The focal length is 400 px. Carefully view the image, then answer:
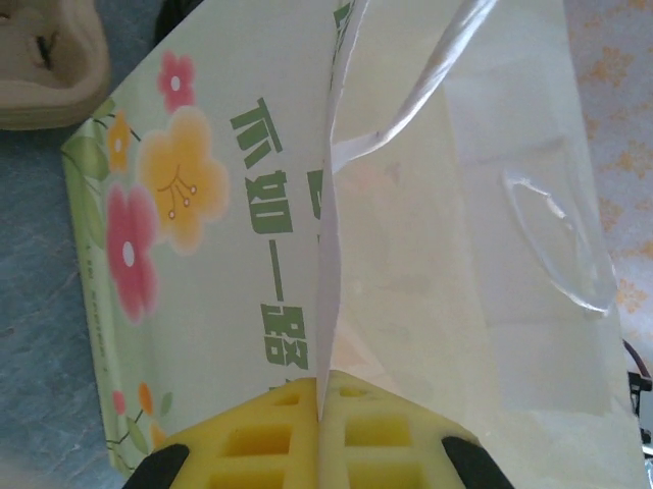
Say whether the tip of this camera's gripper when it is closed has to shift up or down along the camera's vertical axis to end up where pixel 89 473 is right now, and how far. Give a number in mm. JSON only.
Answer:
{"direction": "down", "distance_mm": 118}

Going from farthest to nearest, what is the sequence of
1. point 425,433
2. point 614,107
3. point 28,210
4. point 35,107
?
point 614,107 > point 28,210 > point 35,107 > point 425,433

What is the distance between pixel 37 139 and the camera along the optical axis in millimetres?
272

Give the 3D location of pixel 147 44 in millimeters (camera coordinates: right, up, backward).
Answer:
(-140, 162, -319)

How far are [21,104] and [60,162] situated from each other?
3.00 inches

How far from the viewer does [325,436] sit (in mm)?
63

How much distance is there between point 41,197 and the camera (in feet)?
0.885

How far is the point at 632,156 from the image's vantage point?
595mm

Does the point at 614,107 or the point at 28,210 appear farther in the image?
the point at 614,107

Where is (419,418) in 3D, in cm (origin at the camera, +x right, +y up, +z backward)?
(1.7, -3.0, -6.9)

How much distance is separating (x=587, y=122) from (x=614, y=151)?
0.061 m

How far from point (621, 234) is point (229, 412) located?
75.0 centimetres

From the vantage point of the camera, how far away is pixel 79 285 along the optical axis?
10.86 inches

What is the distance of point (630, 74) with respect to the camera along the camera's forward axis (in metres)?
0.571

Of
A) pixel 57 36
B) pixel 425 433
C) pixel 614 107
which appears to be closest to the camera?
pixel 425 433

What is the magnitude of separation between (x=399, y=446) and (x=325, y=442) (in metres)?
0.012

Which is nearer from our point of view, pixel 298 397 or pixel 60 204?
pixel 298 397

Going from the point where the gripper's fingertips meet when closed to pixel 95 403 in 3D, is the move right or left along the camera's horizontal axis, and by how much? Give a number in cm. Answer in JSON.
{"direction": "left", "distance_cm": 15.6}

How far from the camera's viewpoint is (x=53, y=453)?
25.7cm

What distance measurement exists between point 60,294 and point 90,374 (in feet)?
0.190

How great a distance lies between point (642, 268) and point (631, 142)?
19.8cm

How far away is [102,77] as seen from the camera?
22.8 centimetres

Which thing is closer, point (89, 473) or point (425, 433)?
point (425, 433)

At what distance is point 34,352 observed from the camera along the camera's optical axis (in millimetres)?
258

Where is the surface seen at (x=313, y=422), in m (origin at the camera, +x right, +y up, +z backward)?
(-0.001, -0.030, -0.069)

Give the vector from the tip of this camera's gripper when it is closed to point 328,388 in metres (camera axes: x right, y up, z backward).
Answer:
(0.000, 0.006, 0.013)

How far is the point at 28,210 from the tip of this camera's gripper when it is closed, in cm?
26.8
